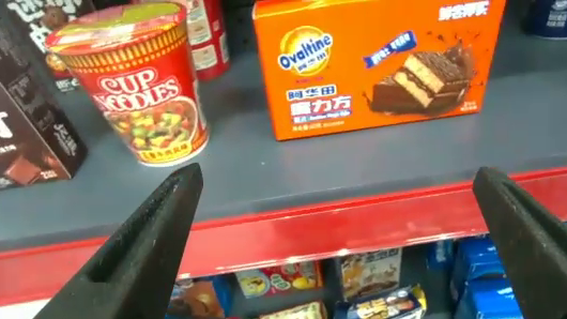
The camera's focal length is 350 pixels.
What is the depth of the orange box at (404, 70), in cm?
30.5
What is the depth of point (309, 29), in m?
0.271
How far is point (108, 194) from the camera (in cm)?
29.9
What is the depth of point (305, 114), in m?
0.313
